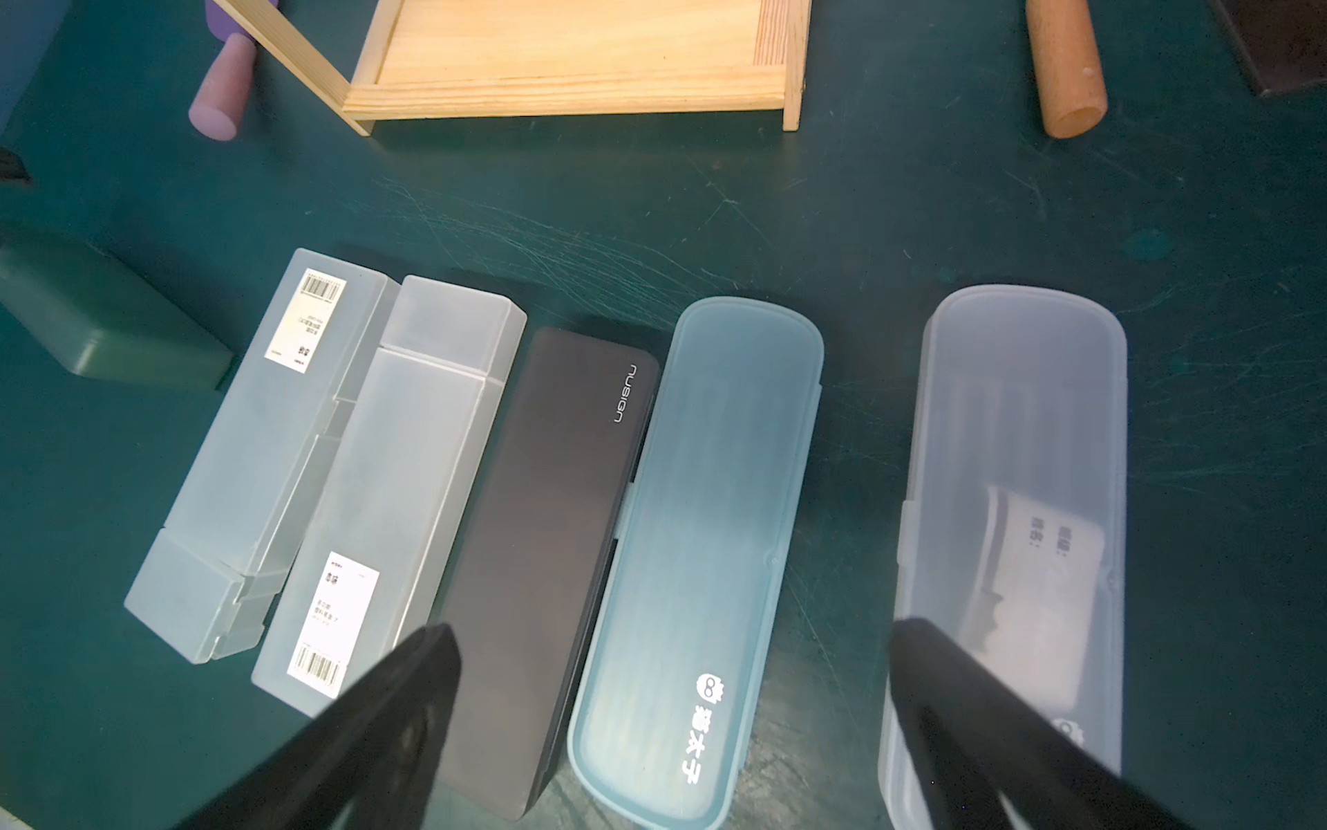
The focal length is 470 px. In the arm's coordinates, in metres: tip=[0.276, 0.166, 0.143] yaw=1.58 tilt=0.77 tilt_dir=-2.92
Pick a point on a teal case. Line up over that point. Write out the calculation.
Teal case: pixel (674, 667)
Spot straight below the gripper: (717, 597)
Error right in the picture ≈ -0.019 m
Error up in the picture ≈ -0.027 m
Picture right, in the arm's axes = (cos(yaw), sin(yaw)) = (cos(1.58), sin(1.58)) = (-0.009, 1.000)
Picture up, in the arm's axes = (-sin(yaw), cos(yaw)) = (-1.000, -0.009)
Move = error right · picture right + error up · picture up = -0.019 · (-0.009, 1.000) + (-0.027) · (-1.000, -0.009) = (0.027, -0.019) m
New position = tip + move = (0.276, 0.166) + (0.027, -0.019) = (0.303, 0.147) m
Distance to move = √(0.027² + (-0.019)²) = 0.033 m
Already lined up (within 0.02 m)? 0.033 ≥ 0.02, so no
